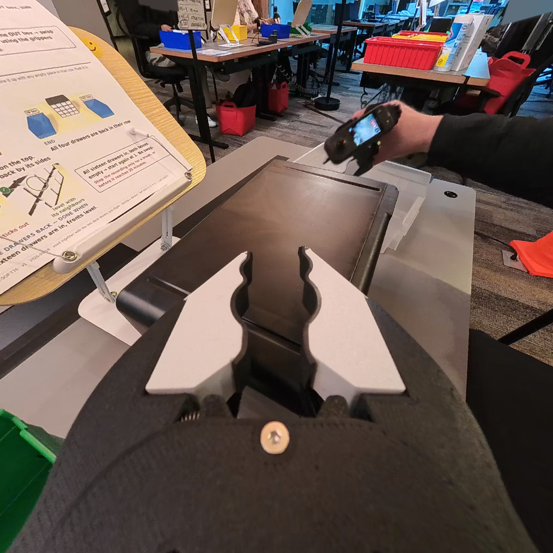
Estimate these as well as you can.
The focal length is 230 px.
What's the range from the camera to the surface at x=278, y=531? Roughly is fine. Somewhere near 4 cm.
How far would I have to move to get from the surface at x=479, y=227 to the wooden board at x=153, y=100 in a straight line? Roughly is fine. Close to 213 cm.
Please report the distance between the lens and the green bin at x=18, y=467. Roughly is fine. 24 cm from the camera.
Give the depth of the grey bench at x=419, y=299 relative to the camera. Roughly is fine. Its depth is about 43 cm.
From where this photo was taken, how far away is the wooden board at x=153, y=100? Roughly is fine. That's 36 cm.
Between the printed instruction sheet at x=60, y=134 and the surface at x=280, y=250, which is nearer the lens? It looks like the surface at x=280, y=250 is nearer.
